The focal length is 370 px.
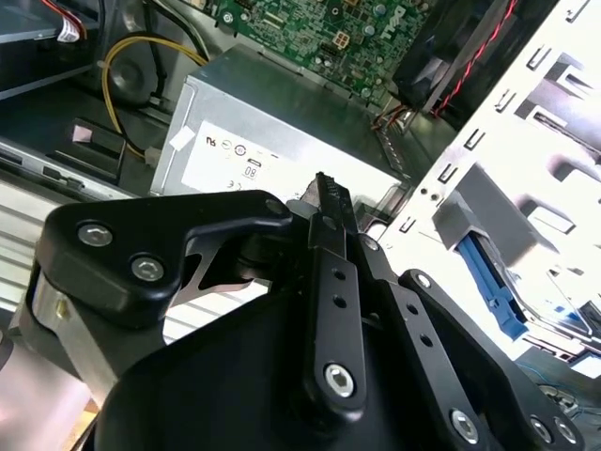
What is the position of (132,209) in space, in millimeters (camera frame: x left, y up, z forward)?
(39, 3, 87)

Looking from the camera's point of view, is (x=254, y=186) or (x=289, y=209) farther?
(x=254, y=186)

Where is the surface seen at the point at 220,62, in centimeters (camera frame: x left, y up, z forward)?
(5.1, 10.4, 24.0)

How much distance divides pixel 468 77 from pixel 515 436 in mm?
166

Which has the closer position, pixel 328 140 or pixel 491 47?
pixel 491 47

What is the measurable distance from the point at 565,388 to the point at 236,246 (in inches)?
90.85

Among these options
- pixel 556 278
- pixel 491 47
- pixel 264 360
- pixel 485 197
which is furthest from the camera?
pixel 556 278

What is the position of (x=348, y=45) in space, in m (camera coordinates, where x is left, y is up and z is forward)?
(-0.041, 0.148, 0.307)

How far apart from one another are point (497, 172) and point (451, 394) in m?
0.356

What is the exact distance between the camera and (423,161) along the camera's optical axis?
9.76 inches

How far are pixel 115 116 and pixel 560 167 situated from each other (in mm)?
410

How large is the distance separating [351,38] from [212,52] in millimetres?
120

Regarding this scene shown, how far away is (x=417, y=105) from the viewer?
24.0 cm

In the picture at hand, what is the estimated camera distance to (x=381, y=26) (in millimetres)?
299

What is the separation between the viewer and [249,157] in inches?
8.43

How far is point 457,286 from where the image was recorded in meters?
0.462

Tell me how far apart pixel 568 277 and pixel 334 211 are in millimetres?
452

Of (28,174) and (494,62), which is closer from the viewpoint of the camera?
(494,62)

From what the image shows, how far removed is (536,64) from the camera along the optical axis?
6.62 inches

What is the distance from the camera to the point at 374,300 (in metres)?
0.102

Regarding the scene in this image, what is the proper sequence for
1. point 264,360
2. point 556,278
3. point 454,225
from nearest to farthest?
point 264,360, point 454,225, point 556,278

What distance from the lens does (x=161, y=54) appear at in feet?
1.072

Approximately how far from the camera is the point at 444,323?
0.103m
